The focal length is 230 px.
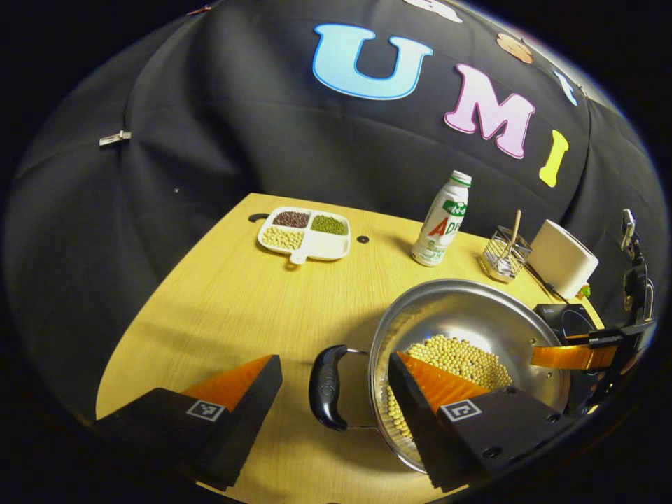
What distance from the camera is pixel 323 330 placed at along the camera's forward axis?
245mm

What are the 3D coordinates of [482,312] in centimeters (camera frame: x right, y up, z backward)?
(19.9, -9.2, -24.7)

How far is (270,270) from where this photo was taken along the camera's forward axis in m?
0.314

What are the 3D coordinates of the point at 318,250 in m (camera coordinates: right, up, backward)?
(-0.029, 0.003, -0.358)

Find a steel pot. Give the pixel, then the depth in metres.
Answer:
(447, 311), 0.251 metres

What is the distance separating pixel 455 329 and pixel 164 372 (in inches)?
13.80

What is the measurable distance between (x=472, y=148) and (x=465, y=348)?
2.143 feet

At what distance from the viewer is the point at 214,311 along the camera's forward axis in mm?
228

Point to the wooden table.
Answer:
(223, 308)

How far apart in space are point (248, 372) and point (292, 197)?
53.8 cm

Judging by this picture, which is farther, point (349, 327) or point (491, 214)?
point (491, 214)

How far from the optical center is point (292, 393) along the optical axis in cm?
16.9

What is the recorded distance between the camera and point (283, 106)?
434 millimetres

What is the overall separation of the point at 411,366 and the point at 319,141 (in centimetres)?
57.2

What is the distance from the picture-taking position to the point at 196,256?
0.301 m

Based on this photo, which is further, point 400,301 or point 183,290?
point 183,290

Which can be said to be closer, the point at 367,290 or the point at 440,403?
the point at 440,403

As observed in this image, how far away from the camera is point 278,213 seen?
17.15 inches

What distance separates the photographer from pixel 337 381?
0.412 feet
